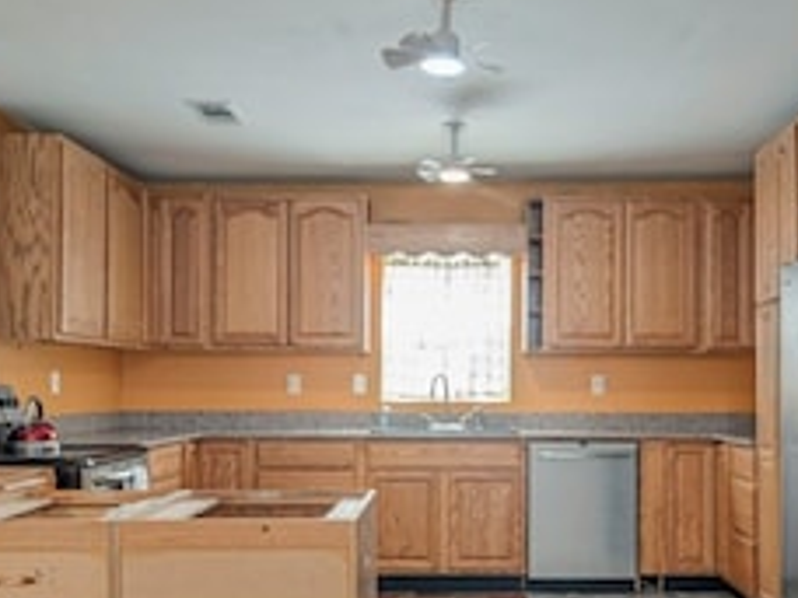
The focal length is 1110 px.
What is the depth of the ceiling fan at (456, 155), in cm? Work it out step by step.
Endpoints: (415, 170), (495, 170)
Actual size ≈ 39.2 cm
Size in the image = 495 − 415 = 80 px
Depth = focal length × actual size ÷ size in the image = 1110 × 39.2 ÷ 80 = 543.9 cm
